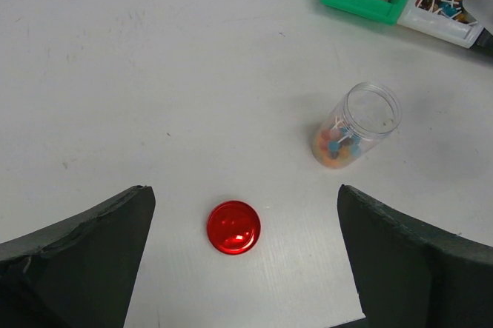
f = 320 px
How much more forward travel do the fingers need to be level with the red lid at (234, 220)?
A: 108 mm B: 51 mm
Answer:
A
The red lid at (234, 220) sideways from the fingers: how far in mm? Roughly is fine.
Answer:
14 mm to the left.
